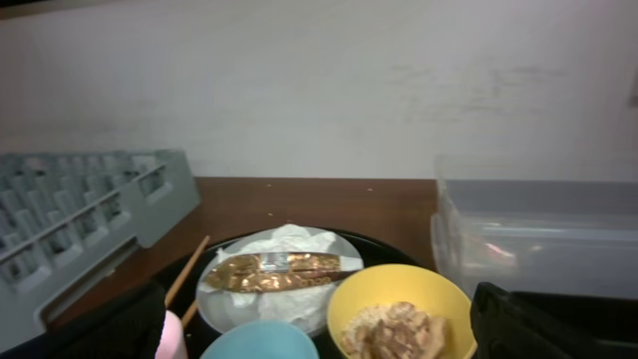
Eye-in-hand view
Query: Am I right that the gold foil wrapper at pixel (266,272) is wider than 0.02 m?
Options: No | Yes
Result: Yes
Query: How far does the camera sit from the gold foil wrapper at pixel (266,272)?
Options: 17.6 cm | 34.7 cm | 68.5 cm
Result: 34.7 cm
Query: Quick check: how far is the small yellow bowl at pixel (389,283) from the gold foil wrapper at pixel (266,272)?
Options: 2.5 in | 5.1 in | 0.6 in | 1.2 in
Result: 5.1 in
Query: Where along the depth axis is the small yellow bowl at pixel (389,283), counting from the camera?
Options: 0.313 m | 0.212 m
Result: 0.313 m
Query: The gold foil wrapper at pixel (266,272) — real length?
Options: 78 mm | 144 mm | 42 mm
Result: 144 mm
